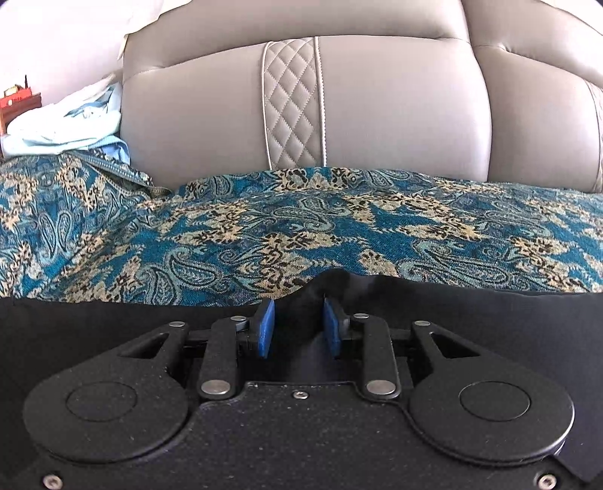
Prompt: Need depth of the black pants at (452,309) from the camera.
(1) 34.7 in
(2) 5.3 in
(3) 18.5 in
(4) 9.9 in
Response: 2

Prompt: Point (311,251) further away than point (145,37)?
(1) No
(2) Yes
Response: 1

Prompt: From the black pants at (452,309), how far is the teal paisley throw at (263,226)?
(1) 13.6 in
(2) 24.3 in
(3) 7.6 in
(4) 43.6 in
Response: 3

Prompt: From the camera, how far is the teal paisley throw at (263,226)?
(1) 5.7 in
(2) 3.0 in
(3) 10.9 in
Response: 3

